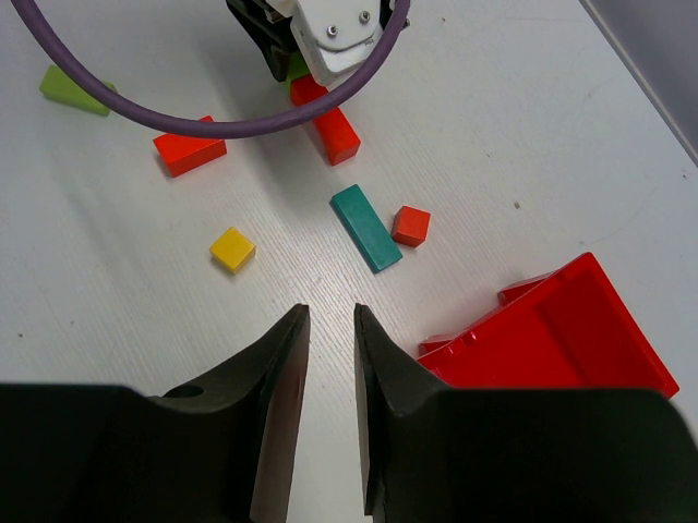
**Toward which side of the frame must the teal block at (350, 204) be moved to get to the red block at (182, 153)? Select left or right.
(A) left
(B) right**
A

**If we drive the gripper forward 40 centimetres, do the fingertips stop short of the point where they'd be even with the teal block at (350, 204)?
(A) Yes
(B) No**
B

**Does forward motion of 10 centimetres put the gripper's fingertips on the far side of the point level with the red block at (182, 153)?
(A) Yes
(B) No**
B

